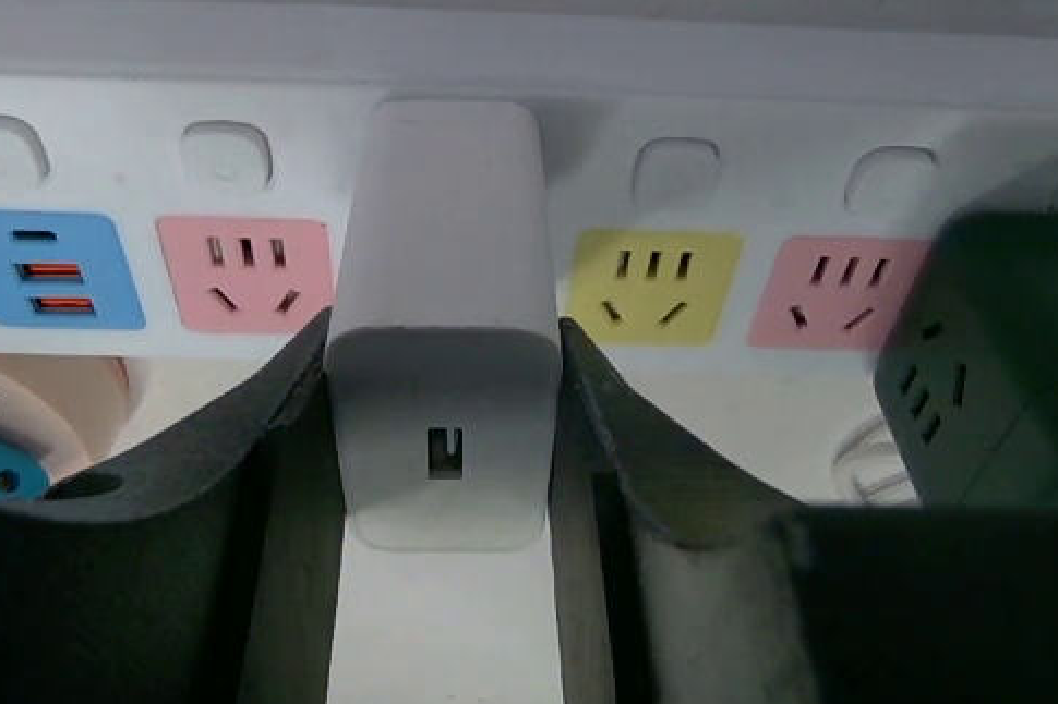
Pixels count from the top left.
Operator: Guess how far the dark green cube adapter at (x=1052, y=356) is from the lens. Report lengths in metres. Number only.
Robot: 0.140
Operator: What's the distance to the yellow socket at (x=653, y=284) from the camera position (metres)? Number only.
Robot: 0.179
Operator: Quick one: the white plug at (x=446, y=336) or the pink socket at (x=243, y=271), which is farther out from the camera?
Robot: pink socket
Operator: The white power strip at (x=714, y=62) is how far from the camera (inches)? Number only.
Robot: 6.1
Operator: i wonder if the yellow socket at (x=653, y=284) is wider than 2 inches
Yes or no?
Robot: no
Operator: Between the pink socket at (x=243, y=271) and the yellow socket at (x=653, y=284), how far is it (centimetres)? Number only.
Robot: 8.4
